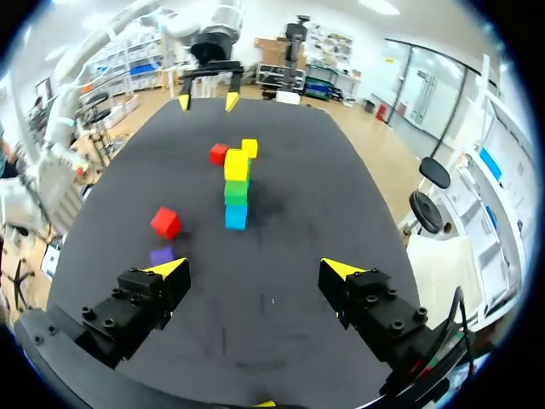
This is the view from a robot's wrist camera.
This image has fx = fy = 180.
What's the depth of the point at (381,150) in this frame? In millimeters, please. 2244 mm.
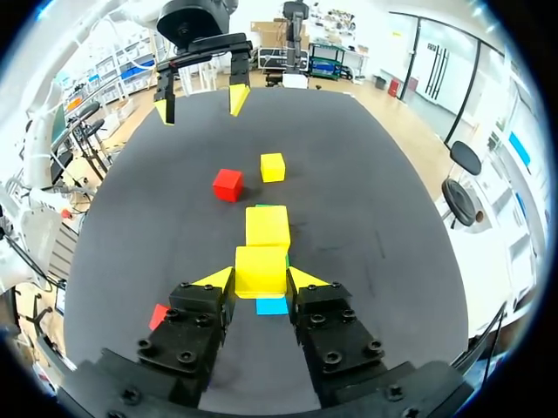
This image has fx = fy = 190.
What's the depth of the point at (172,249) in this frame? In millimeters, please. 203 mm.
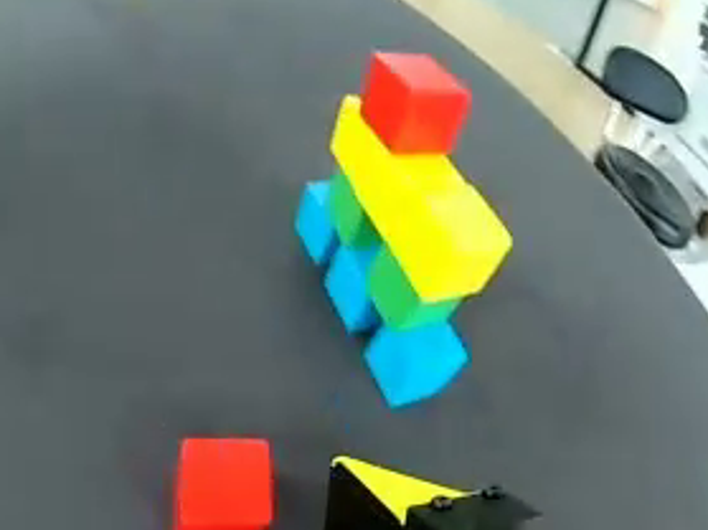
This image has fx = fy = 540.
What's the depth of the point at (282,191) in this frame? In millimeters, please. 309 mm.
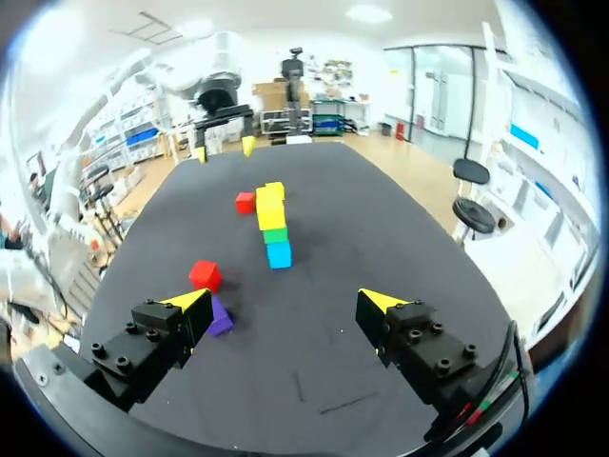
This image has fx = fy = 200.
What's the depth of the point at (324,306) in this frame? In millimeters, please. 226 mm.
